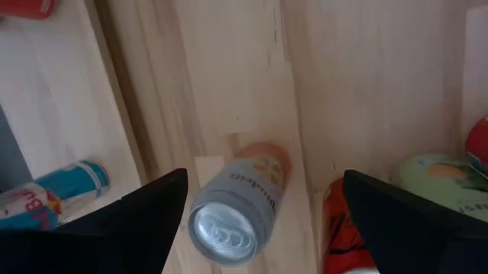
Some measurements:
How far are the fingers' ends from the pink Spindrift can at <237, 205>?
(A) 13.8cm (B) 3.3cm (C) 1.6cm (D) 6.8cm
D
